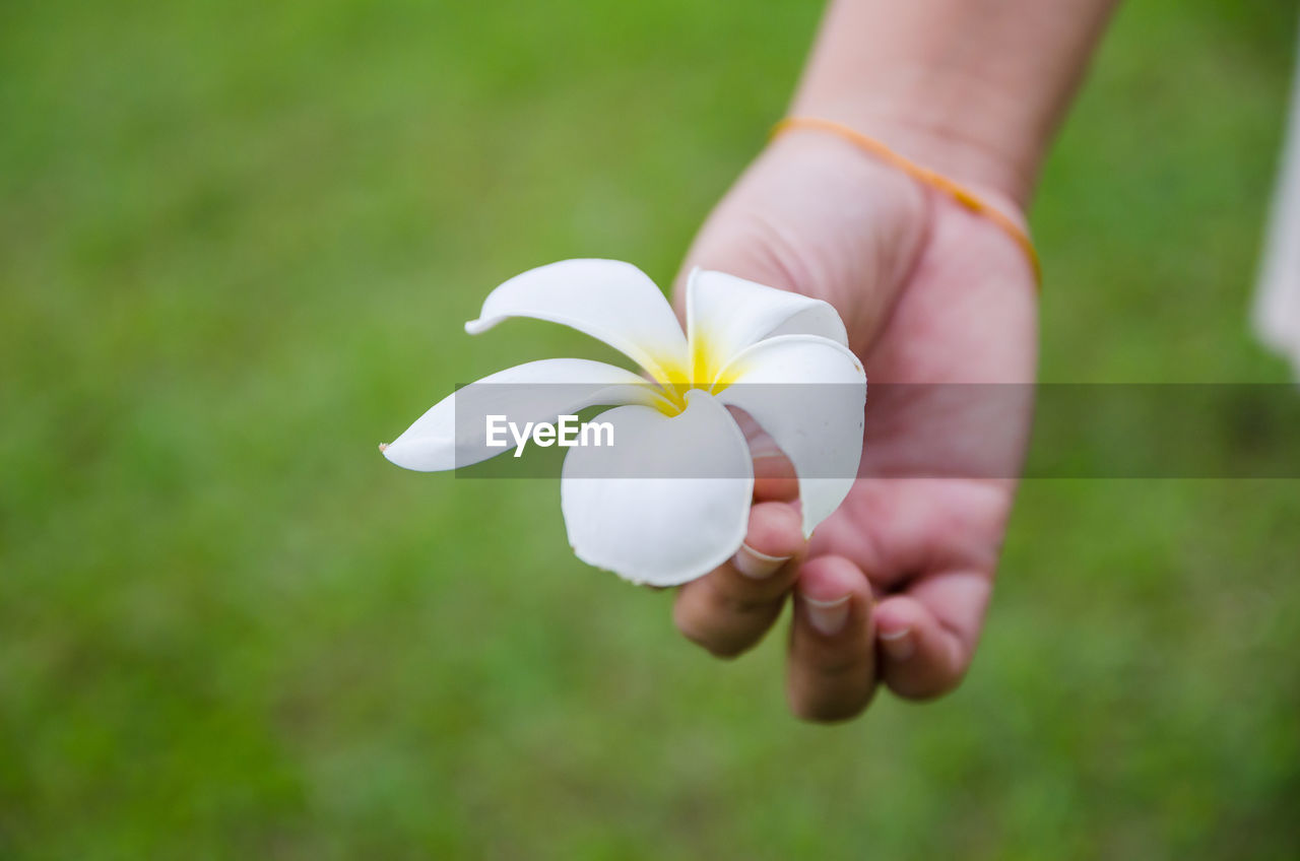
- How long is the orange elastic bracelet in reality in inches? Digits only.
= 2.5
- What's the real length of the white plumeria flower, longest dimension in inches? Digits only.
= 2.8
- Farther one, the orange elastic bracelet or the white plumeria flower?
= orange elastic bracelet
